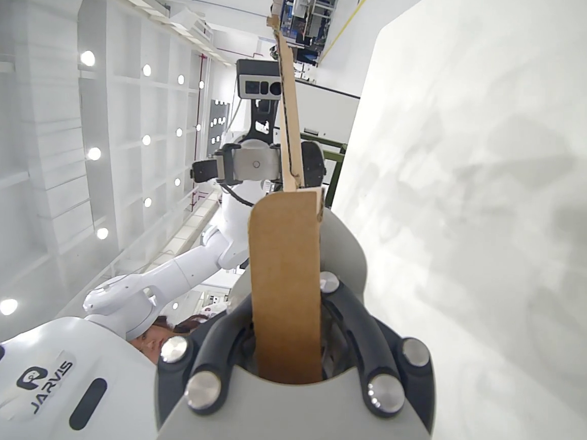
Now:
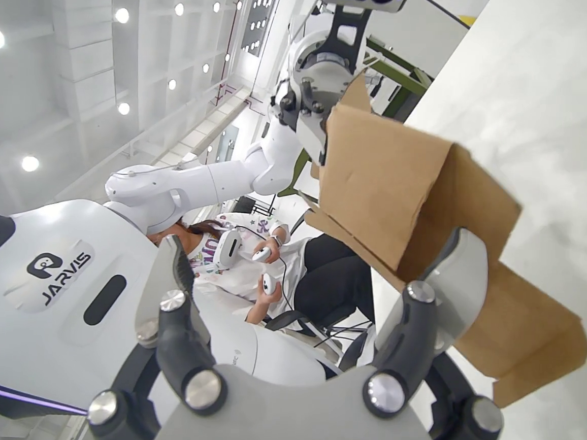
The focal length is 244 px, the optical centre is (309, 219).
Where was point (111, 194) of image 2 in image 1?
[89, 308]
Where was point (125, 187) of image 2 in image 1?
[100, 298]
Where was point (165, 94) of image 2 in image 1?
[141, 212]
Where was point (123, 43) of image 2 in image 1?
[97, 176]
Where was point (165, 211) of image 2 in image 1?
[141, 311]
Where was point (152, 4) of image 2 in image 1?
[121, 140]
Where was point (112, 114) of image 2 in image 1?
[91, 241]
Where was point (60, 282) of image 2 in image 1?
[46, 391]
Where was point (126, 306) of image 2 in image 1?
[108, 408]
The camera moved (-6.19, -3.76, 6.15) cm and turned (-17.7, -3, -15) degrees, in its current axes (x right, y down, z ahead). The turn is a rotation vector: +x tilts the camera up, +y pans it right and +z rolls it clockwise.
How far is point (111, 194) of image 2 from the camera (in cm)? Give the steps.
Same point in image 1: (89, 308)
Lens distortion: too large to triangulate
Estimated depth ~ 43.5 cm
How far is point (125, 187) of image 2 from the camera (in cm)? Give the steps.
Same point in image 1: (100, 298)
Lens distortion: too large to triangulate
Estimated depth ~ 43.6 cm
